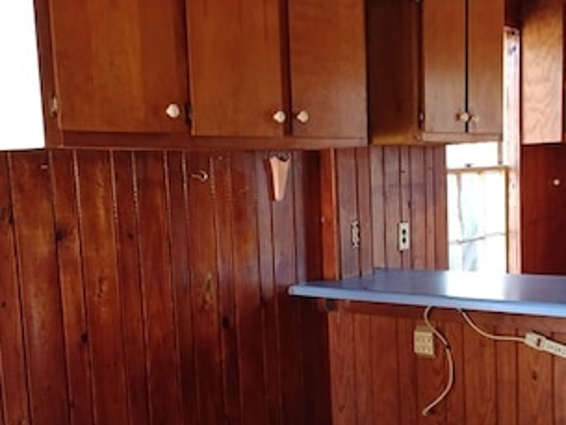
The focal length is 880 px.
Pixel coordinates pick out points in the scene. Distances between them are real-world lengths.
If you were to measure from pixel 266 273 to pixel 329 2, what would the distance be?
0.96 m

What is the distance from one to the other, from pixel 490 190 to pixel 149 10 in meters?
2.57

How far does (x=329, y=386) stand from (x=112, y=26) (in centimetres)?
173

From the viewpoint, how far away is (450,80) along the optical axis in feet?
10.6

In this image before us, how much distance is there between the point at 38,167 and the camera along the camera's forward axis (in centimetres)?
248

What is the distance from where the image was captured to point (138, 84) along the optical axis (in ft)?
7.76

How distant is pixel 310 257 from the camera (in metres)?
3.37

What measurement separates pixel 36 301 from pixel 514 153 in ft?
9.35

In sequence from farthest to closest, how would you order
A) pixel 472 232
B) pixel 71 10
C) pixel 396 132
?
1. pixel 472 232
2. pixel 396 132
3. pixel 71 10

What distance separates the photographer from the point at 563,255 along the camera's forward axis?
4.93 m

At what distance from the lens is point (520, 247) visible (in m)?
4.54

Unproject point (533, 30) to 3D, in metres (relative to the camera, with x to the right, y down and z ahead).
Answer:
(1.26, -0.91, 4.47)

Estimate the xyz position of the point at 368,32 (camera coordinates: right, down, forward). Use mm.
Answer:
(311, -646, 3247)

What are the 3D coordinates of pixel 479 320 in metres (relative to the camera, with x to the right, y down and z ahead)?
(0.67, 0.36, 2.93)

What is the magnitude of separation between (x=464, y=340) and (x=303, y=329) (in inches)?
25.4

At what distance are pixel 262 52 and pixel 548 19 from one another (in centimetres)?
224

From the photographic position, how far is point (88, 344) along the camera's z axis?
8.50ft

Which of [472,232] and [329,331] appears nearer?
[329,331]

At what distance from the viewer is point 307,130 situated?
2.87m

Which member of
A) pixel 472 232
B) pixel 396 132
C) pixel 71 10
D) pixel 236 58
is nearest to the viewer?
pixel 71 10

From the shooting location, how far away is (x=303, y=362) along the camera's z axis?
3.34 m

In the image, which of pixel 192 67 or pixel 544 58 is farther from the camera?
pixel 544 58

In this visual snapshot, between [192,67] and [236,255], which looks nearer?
[192,67]
